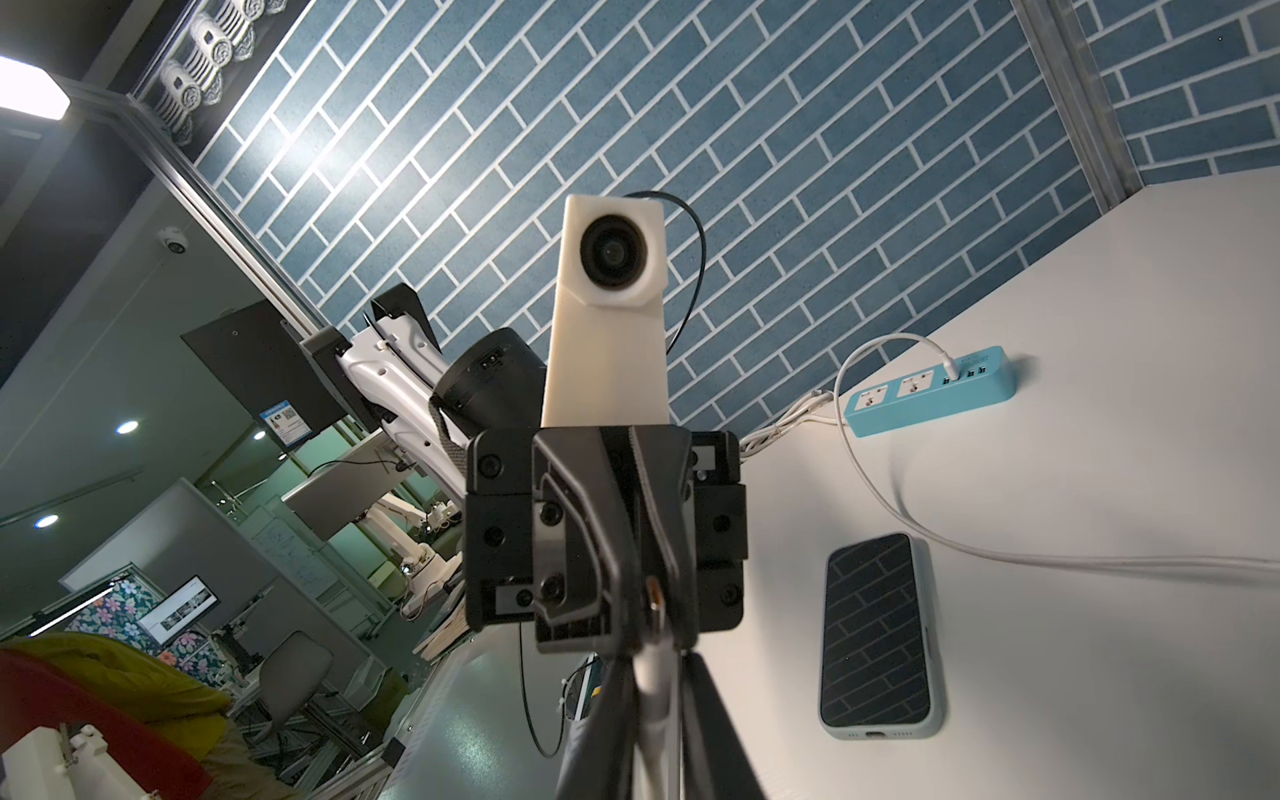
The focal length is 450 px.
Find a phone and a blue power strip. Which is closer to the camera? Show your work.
Phone: pixel (882, 679), depth: about 28.1 cm
Blue power strip: pixel (922, 395), depth: about 45.9 cm
Compare the depths: 28.1 < 45.9
Answer: phone
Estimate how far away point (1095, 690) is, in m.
0.22
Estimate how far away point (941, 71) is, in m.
0.58
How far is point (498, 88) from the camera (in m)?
0.59
